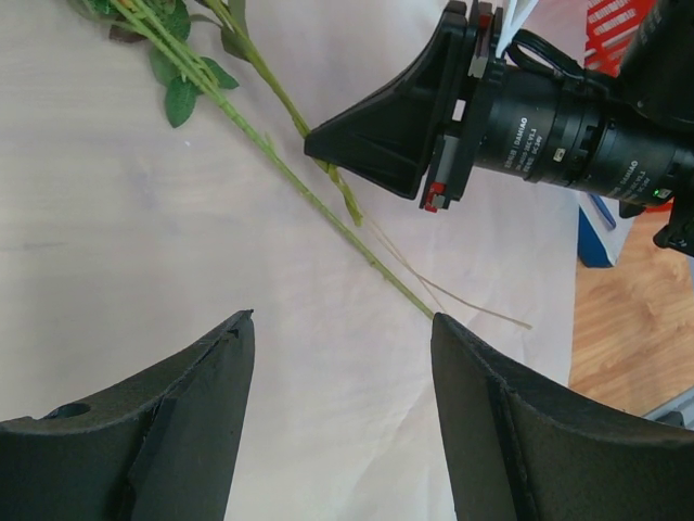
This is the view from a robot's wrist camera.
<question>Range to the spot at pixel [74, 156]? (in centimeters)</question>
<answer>26.1 centimeters</answer>
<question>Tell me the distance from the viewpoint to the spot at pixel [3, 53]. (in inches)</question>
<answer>9.8 inches</answer>
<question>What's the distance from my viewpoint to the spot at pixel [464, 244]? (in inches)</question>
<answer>17.1 inches</answer>
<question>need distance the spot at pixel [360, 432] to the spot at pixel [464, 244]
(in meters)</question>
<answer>0.195 meters</answer>
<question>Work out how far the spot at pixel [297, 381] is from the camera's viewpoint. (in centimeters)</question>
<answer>31.8 centimeters</answer>
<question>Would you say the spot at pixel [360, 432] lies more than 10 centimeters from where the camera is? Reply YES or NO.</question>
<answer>YES</answer>
